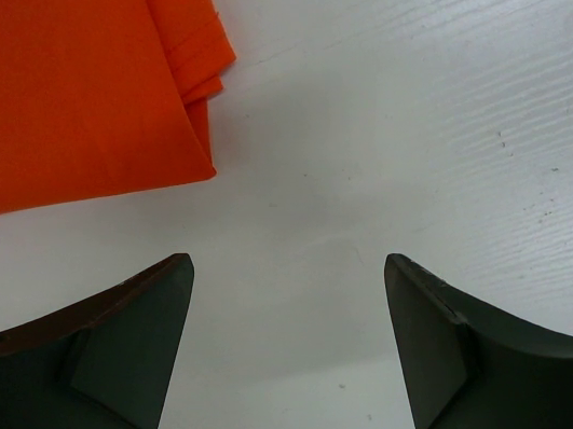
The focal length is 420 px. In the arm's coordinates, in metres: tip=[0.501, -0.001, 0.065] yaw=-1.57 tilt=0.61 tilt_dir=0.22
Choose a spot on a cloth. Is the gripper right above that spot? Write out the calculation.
Cloth: pixel (97, 52)
Where the gripper would land: (304, 223)
Error right in the picture ≈ -0.077 m
Error up in the picture ≈ 0.074 m
Picture right, in the arm's axes = (cos(yaw), sin(yaw)) = (cos(-1.57), sin(-1.57)) = (0.001, -1.000)
Picture up, in the arm's axes = (-sin(yaw), cos(yaw)) = (1.000, 0.001)
Move = error right × picture right + error up × picture up = -0.077 × (0.001, -1.000) + 0.074 × (1.000, 0.001) = (0.074, 0.077) m
New position = tip + move = (0.501, -0.001) + (0.074, 0.077) = (0.575, 0.076) m
Length of the move = √(0.074² + 0.077²) = 0.107 m
Lined up (within 0.02 m)? 0.107 ≥ 0.02, so no
